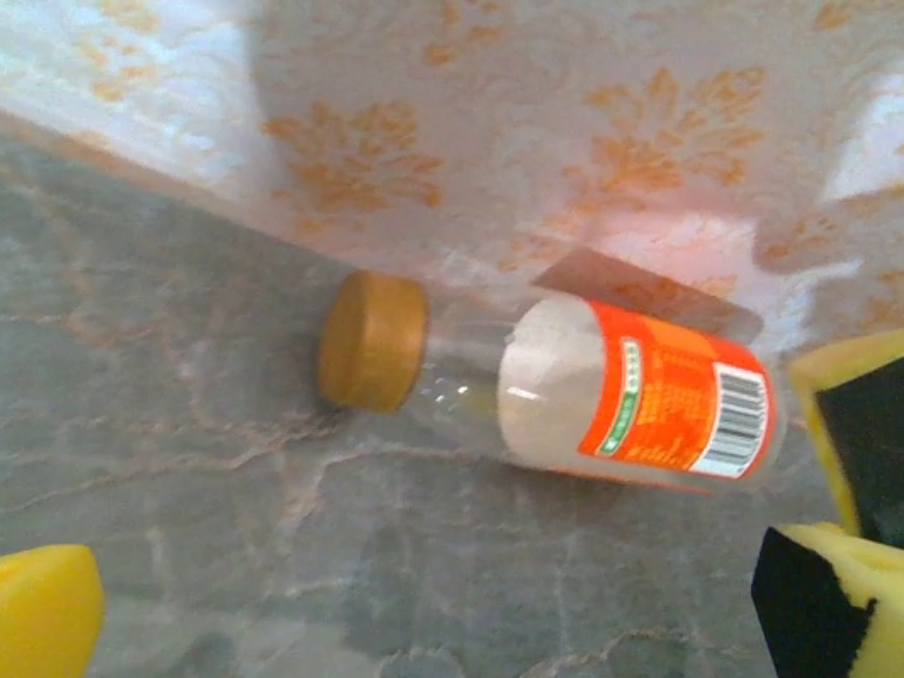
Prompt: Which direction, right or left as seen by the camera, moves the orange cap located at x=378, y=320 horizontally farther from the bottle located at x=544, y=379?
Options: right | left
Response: left

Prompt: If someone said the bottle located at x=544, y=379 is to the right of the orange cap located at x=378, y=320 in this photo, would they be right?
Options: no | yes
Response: yes

